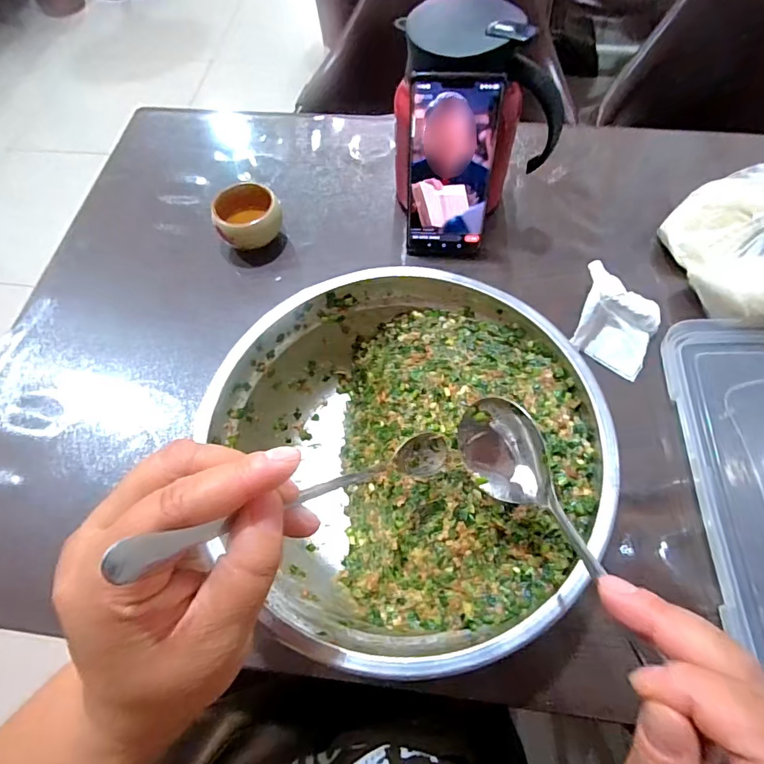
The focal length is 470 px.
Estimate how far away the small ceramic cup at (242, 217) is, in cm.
48.5
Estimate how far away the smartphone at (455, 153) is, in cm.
42.8
